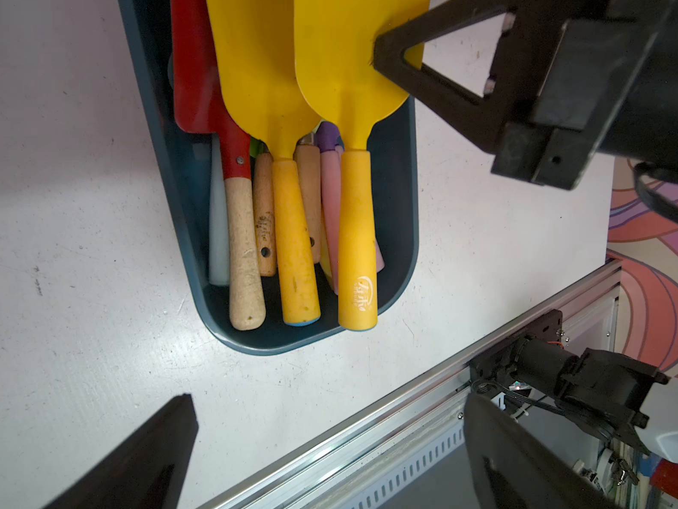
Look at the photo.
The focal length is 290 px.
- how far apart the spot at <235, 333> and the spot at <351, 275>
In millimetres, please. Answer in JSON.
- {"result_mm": 80}
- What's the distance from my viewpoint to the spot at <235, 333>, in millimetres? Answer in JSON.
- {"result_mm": 176}
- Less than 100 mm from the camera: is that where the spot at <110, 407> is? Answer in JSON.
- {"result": false}
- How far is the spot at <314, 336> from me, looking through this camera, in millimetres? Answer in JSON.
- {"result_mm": 196}
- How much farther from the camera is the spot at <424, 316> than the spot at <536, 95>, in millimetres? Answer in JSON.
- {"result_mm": 237}
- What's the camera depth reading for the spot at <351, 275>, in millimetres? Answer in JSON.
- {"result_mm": 162}
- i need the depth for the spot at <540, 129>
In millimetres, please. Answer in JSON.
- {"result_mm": 105}
